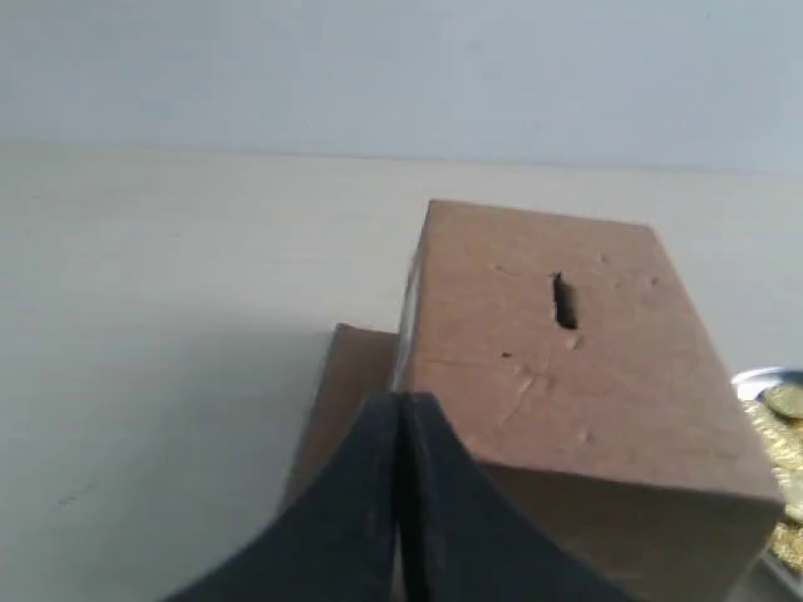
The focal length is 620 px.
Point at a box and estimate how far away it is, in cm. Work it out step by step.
Pixel: (553, 331)
Endpoints: (426, 215), (764, 543)
Size in pixels = sqrt((764 - 426)^2 + (543 - 215)^2) = 471 px
Real size ≈ 21.1 cm
Distance = focal length * real size / size in pixels = 620 * 21.1 / 471 = 27.8 cm
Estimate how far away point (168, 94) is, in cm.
60.5
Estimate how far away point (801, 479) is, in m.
0.341
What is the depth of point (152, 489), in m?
0.306
